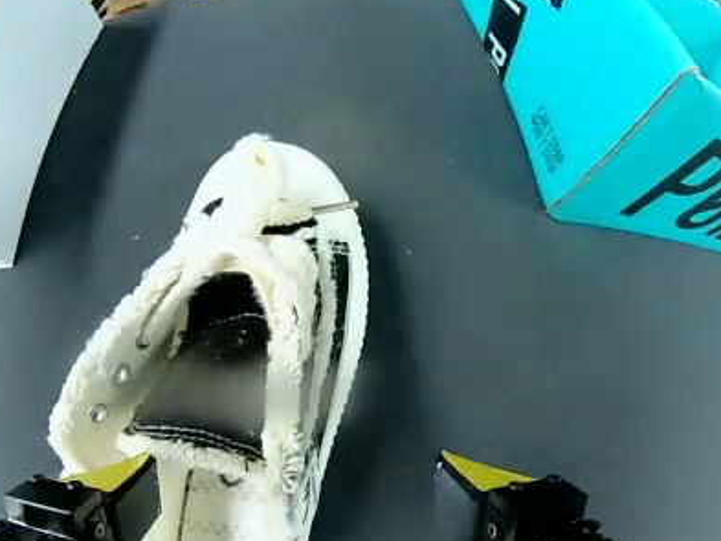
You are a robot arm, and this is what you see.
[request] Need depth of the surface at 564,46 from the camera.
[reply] It's about 18.9 centimeters away.
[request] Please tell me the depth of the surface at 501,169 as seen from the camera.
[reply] Depth: 25.6 centimeters.
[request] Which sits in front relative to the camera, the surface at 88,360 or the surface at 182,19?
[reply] I'd say the surface at 88,360.
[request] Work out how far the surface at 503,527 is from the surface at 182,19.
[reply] Approximately 43.5 centimeters.
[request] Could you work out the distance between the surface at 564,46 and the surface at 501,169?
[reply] Around 10.2 centimeters.
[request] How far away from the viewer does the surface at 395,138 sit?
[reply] Roughly 25.7 centimeters.
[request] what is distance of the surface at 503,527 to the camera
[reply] It's 6.8 centimeters away.
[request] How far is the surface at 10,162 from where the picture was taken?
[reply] The surface at 10,162 sits about 19.6 centimeters away.
